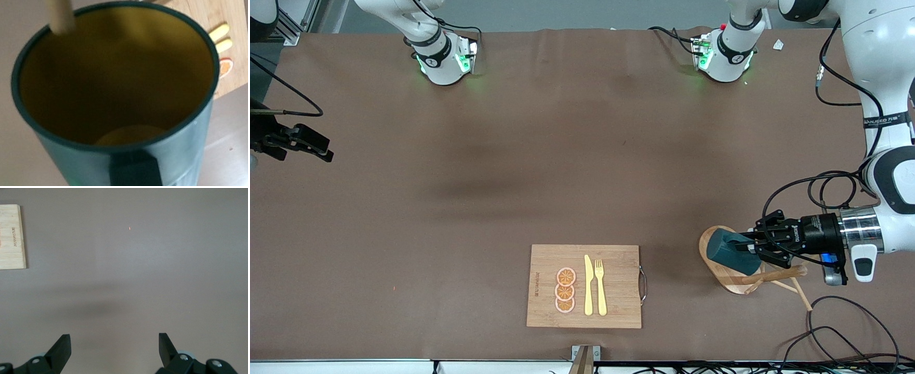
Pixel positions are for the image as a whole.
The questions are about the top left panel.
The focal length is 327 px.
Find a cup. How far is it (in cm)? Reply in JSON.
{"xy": [119, 110], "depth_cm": 20.2}
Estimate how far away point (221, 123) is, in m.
0.89
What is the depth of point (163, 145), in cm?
11.1
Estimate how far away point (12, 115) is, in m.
0.54
